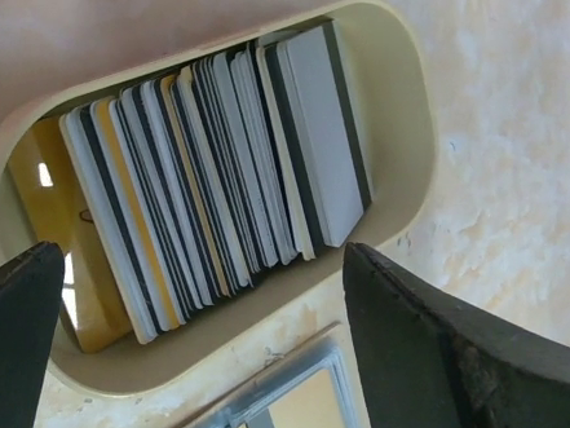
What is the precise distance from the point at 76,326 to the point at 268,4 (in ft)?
0.52

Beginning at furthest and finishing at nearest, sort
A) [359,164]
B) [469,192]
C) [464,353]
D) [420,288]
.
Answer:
[469,192] > [359,164] > [420,288] > [464,353]

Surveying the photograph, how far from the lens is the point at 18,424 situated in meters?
0.11

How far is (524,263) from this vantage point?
0.40 meters

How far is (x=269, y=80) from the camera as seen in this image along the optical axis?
20.3cm

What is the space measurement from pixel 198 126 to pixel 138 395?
0.303ft

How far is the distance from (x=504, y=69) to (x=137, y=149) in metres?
0.27

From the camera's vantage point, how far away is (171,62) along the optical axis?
0.560ft

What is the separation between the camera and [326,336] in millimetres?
289

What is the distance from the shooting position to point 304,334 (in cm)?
28.3

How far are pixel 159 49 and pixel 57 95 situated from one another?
0.234 ft

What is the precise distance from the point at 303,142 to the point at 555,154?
0.864ft

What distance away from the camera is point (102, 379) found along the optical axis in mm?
179

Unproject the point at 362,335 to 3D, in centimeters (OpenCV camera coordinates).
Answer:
(1.7, 2.8, 13.6)

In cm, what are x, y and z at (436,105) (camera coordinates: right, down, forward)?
(8.3, -6.1, 32.5)

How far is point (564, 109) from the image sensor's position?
412mm

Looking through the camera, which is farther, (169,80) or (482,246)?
(482,246)

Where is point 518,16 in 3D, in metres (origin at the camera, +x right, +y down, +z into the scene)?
(0.144, -0.124, 0.366)

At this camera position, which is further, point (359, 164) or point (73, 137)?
point (359, 164)

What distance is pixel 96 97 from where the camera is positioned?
17.6 cm

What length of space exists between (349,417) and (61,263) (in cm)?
18.9

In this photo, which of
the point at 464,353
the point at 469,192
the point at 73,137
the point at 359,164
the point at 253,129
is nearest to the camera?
the point at 464,353

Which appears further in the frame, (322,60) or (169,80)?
(322,60)
